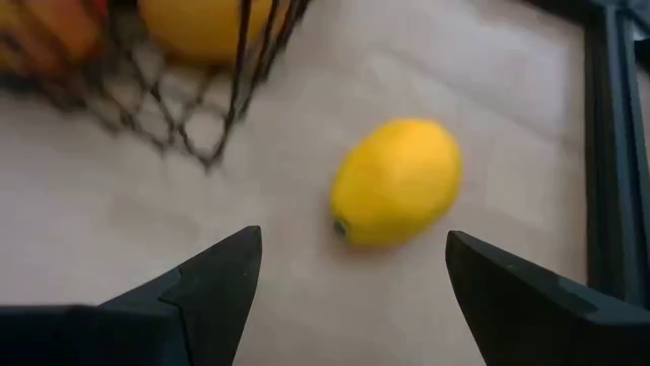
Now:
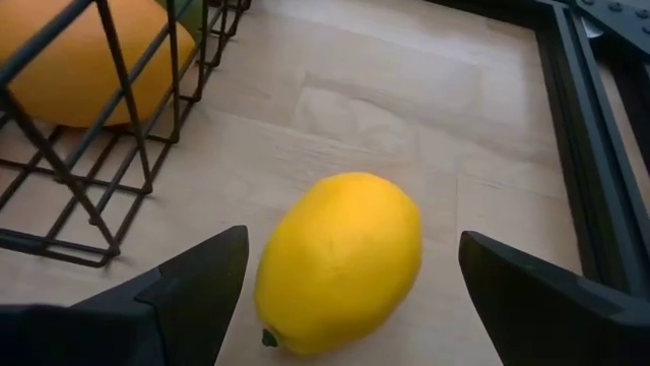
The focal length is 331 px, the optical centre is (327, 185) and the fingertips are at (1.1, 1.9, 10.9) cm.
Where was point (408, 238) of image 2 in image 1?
[454, 171]
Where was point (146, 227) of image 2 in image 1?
[238, 147]
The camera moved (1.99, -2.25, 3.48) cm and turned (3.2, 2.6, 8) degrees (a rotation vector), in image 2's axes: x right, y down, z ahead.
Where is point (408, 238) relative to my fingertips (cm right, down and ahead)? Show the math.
Match in image 1: (454, 171)
Lens distortion: small
With the camera's turn undone = (454, 171) rotated by (-3.2, -2.6, -8) degrees = (435, 173)
Disparity in y = 173 - 238 = -65 px
Pixels from centre = 173 - 185 = -12 px
Depth = (focal length * move down - pixels from centre * move ahead) / disparity = (331 * (-2.25) - (-12) * 3.48) / (-65) = (-744.75 - (-41.76)) / (-65) = -702.99 / (-65) = 10.8 cm
Right of the camera = (x - centre x) * depth / focal length = (408 - 327) * 10.8 / 331 = 2.6 cm
Down from the camera = (y - centre y) * depth / focal length = (238 - 185) * 10.8 / 331 = 1.7 cm
From the fingertips = (right, down, depth) - fingertips = (2.6, 1.7, 10.8) - (1.1, 1.9, 10.9) = (1.5, -0.2, -0.1) cm
Would closing now pinch that exact spot? yes
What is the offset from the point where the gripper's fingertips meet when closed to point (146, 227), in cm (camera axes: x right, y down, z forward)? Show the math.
Match in image 1: (238, 147)
Lens distortion: small
With the camera's turn undone = (238, 147) rotated by (-3.2, -2.6, -8) degrees = (219, 179)
Disparity in x = 219 - 146 = 73 px
Pixels from centre = 219 - 327 = -108 px
Depth = (focal length * move right - pixels from centre * move ahead) / disparity = (331 * 1.99 - (-108) * 3.48) / 73 = (658.69 - (-375.84)) / 73 = 1034.53 / 73 = 14.2 cm
Right of the camera = (x - centre x) * depth / focal length = (146 - 327) * 14.2 / 331 = -7.8 cm
Down from the camera = (y - centre y) * depth / focal length = (227 - 185) * 14.2 / 331 = 1.8 cm
From the fingertips = (right, down, depth) - fingertips = (-7.8, 1.8, 14.2) - (1.1, 1.9, 10.9) = (-8.9, -0.1, 3.3) cm
Would closing now pinch that exact spot? no
